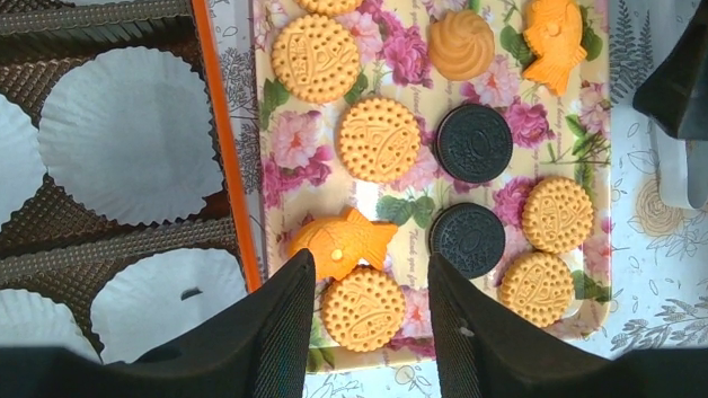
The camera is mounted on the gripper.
Is the round tan cookie at (x=362, y=306) narrow enough to fit in the gripper, which opens to 7 cm?
yep

quick one: in the image, would the round tan cookie at (x=362, y=306) go down or up to get to the black cookie at (x=466, y=233)?
up

